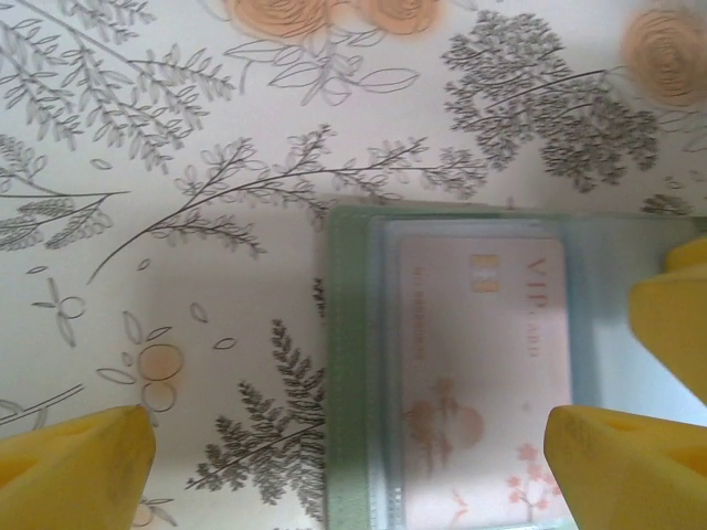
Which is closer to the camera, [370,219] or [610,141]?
[370,219]

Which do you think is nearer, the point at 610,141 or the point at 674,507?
the point at 674,507

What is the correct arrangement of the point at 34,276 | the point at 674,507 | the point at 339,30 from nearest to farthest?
the point at 674,507, the point at 34,276, the point at 339,30

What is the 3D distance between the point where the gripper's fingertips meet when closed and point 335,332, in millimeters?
39

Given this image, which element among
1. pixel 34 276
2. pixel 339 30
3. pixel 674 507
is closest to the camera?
pixel 674 507

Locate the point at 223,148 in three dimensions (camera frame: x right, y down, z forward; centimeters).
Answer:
(-4.3, -3.7, 13.7)

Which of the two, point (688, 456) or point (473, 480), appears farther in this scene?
point (473, 480)

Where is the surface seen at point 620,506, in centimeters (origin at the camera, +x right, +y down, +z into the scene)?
(4.7, 4.3, 7.5)

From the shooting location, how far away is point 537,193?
0.490 feet

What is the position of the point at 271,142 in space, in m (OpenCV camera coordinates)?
(-0.028, -0.040, 0.139)

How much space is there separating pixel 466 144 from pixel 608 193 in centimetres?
5.5

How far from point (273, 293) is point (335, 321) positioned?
2.2cm

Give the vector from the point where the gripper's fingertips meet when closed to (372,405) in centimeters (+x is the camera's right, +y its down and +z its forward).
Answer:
(0.3, 0.7, 3.3)

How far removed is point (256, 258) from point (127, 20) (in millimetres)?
88

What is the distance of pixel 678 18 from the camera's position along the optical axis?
0.540 feet

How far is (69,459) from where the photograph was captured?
6.3cm

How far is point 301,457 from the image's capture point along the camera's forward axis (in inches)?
5.13

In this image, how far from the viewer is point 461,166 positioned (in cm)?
14.7

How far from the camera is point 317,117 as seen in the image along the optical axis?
0.465 feet

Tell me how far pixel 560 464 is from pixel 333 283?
7.4 centimetres

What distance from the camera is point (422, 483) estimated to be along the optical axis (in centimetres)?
12.6

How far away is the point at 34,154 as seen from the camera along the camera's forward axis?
12.9 centimetres

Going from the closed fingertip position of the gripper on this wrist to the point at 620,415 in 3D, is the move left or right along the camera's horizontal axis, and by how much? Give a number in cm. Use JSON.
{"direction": "right", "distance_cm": 5.1}

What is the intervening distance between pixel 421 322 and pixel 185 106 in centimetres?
10.1

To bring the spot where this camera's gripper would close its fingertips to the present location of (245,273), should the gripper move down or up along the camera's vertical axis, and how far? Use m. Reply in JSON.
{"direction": "up", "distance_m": 0.032}

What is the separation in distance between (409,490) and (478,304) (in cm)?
5.9

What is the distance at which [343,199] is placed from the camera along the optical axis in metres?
0.141
